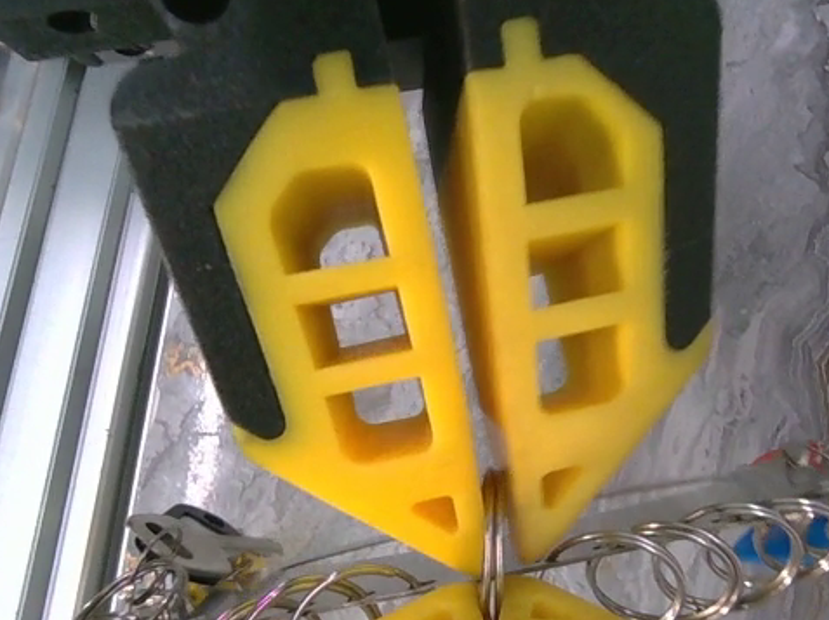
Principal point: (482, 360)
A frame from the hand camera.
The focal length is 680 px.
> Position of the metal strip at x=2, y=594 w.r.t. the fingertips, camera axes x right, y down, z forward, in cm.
(-16.4, 4.5, 13.6)
